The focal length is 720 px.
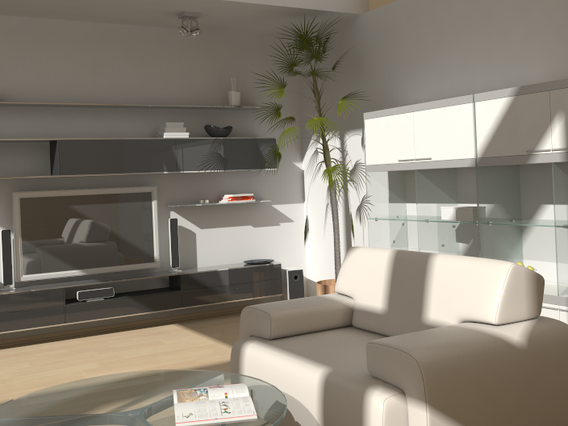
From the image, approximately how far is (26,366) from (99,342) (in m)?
0.77

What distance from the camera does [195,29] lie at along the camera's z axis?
606cm

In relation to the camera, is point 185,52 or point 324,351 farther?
point 185,52

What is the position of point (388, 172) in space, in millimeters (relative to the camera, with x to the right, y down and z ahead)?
(855, -334, 5834)

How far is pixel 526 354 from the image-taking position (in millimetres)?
2960

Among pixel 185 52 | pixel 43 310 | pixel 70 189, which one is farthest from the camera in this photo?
pixel 185 52

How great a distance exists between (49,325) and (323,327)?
287 centimetres

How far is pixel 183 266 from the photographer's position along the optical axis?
263 inches

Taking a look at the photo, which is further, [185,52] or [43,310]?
[185,52]

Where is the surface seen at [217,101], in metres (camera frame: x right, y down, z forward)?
(-0.64, -1.07, 6.83)

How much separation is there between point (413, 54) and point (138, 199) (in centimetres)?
269

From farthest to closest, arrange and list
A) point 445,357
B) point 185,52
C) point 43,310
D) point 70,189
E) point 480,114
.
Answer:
point 185,52 > point 70,189 > point 43,310 > point 480,114 > point 445,357

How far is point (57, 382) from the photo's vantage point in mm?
4717

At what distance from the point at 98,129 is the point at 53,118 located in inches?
15.5

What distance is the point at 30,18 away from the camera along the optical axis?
5955 millimetres

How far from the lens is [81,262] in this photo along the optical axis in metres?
6.13

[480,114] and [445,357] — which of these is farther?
[480,114]

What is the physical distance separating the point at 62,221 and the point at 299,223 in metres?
2.39

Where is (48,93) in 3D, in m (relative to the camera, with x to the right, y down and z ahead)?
(-2.00, -1.02, 6.04)

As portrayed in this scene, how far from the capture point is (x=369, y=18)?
20.4 ft

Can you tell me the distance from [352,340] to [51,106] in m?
3.64

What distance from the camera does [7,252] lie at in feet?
19.0

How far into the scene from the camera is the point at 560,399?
3.04 m
